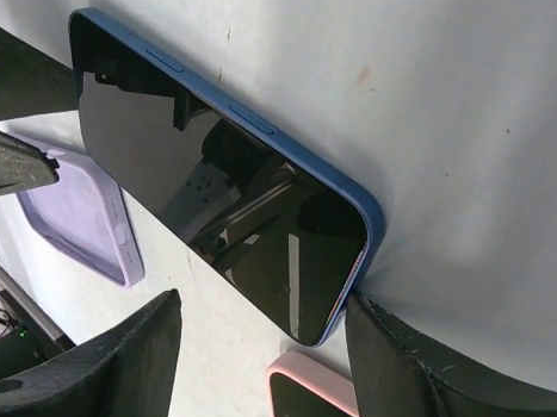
What direction, left or right, puts the gripper in line with the pink phone case at (x=322, y=380)? Answer: right
Distance from the end of the fingers to the lilac case at (x=78, y=213), please. (Unit: centimeters) Answer: 18.5
